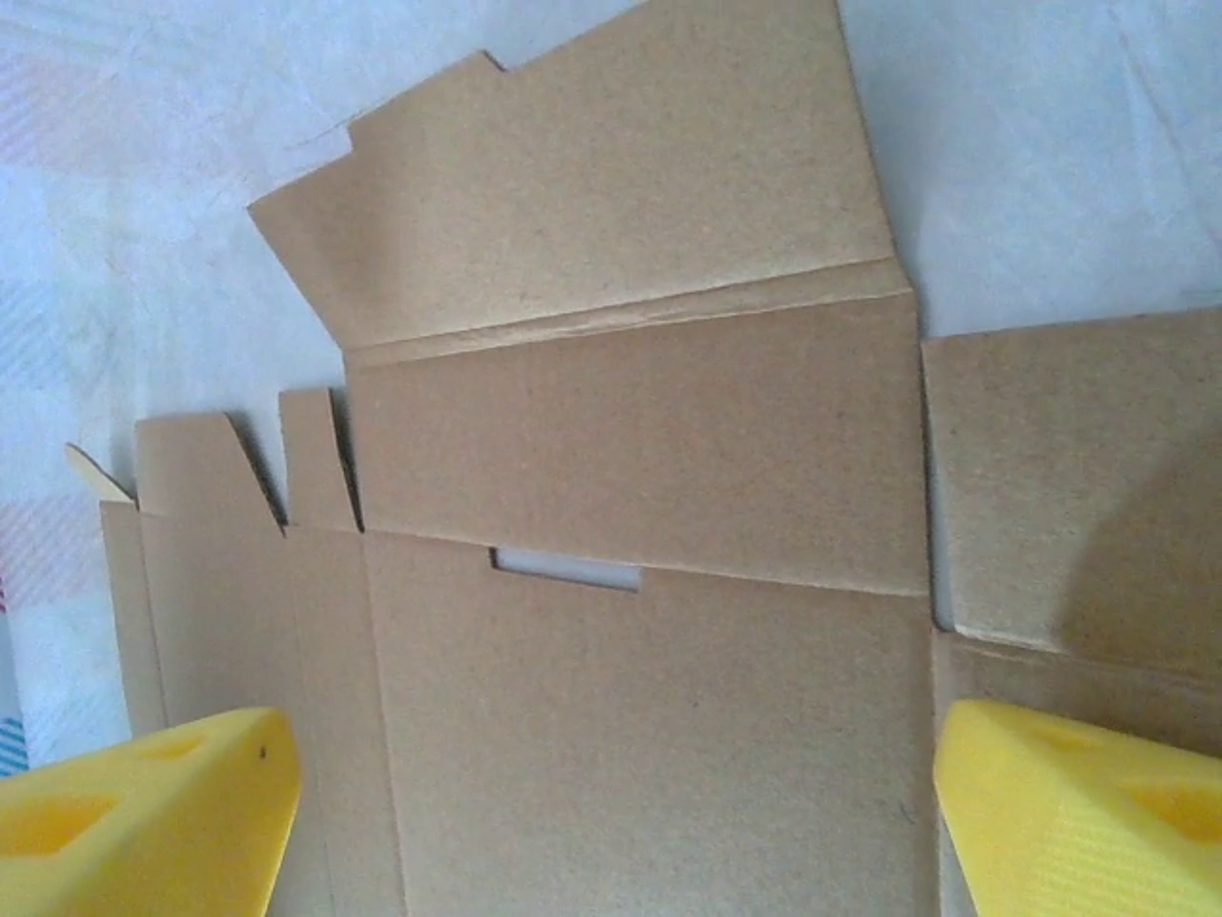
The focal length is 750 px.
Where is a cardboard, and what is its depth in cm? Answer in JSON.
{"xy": [1075, 434], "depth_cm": 8.6}
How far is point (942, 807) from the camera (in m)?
0.094
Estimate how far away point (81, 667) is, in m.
0.417
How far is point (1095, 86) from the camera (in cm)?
8.1
